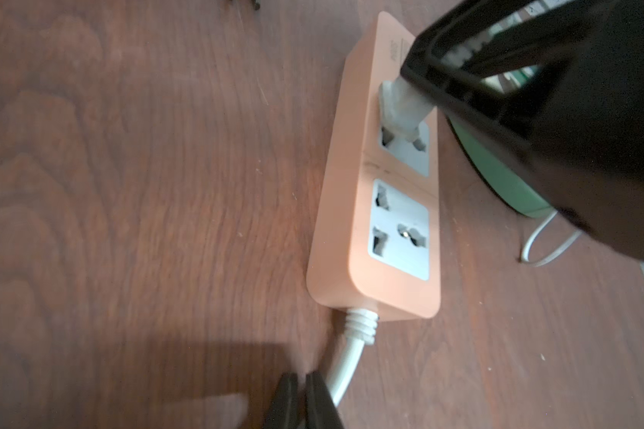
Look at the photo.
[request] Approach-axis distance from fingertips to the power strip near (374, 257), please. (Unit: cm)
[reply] 1.5 cm
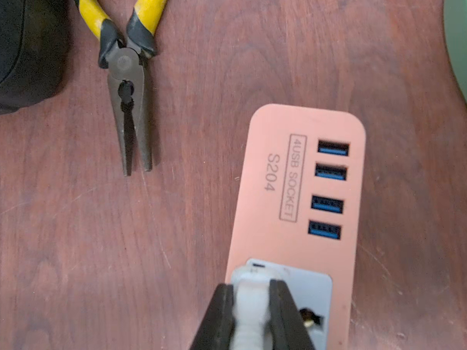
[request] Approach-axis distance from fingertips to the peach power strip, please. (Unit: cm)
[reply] 1.3 cm
